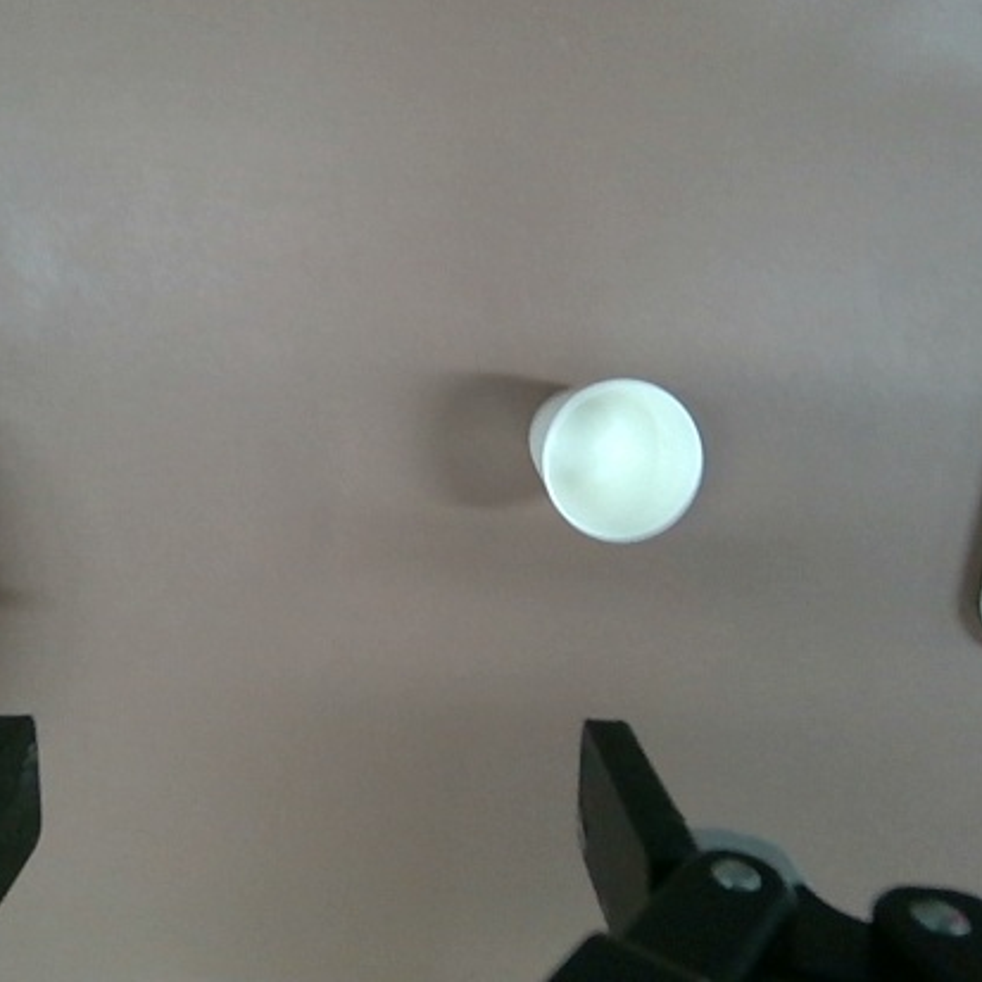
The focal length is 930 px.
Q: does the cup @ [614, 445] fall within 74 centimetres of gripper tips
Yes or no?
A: Yes
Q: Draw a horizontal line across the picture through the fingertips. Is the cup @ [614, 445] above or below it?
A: Above
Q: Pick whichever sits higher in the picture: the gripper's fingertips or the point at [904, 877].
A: The gripper's fingertips
